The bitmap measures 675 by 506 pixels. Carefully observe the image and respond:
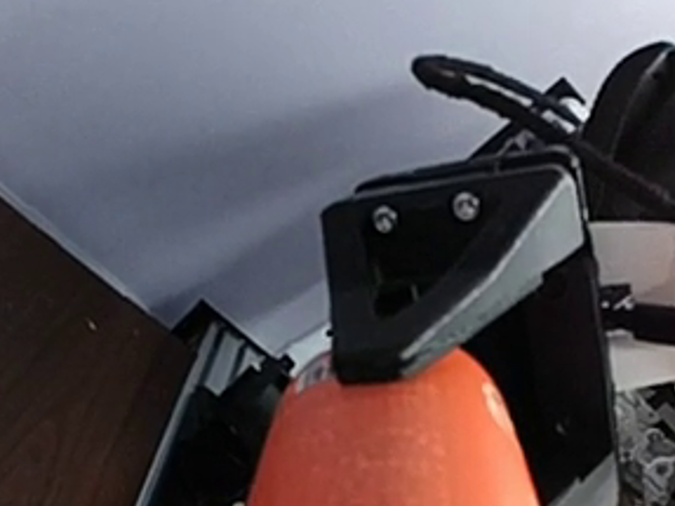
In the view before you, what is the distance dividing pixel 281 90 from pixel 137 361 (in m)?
0.282

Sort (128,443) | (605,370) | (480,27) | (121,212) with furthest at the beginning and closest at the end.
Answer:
(121,212) > (480,27) > (128,443) > (605,370)

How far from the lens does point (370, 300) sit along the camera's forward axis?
0.528 feet

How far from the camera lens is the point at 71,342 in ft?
2.192

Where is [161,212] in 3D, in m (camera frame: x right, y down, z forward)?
(-0.178, -0.043, 0.793)

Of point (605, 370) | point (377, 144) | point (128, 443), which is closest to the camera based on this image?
point (605, 370)

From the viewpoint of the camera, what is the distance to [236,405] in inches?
23.31

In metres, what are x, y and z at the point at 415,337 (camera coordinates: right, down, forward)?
(0.014, 0.015, 0.141)

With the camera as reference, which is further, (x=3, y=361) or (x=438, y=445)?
(x=3, y=361)

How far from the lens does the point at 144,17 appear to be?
0.708m

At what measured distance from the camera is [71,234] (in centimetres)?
81.1

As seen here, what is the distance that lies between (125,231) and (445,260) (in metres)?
0.662

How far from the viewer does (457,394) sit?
0.135 metres

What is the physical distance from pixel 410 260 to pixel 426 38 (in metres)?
0.539

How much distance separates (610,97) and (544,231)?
4.82 inches

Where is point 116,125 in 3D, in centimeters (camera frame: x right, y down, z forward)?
(-21.6, -12.8, 75.6)

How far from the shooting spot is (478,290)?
15.4 centimetres

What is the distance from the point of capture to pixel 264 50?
2.340ft

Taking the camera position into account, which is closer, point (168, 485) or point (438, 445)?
point (438, 445)

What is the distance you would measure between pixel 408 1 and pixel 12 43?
15.05 inches

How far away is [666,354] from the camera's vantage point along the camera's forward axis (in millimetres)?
212

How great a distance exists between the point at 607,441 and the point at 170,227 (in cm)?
65.3

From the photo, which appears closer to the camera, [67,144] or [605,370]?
[605,370]
